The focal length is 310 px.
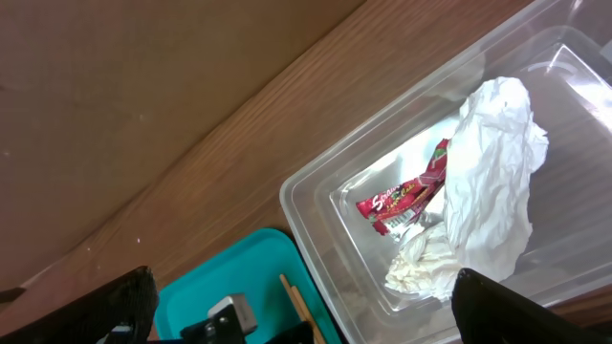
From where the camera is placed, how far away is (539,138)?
0.294 metres

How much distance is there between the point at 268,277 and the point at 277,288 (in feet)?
0.066

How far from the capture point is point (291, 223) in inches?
12.09

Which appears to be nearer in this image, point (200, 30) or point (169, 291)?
point (200, 30)

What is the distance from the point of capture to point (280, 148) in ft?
1.464

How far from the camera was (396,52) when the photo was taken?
1.245ft

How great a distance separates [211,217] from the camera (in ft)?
1.627

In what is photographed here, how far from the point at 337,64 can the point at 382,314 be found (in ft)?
1.044

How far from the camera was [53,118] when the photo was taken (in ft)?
1.138

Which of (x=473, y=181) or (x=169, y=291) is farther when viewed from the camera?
(x=169, y=291)

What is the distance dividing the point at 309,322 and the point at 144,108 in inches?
13.59

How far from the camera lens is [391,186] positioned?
0.367 meters

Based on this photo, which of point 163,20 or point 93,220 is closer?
point 163,20

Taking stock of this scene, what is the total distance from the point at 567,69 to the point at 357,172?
0.231 metres

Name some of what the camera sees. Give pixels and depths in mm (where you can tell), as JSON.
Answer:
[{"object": "clear tub", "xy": [320, 205]}, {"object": "napkin", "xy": [492, 182], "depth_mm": 266}]

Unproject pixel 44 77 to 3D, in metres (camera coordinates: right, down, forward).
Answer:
(-0.253, -0.091, 0.300)

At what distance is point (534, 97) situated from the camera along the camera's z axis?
1.008 ft

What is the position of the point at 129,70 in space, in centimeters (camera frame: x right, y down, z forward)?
(-18.9, -10.9, 33.6)
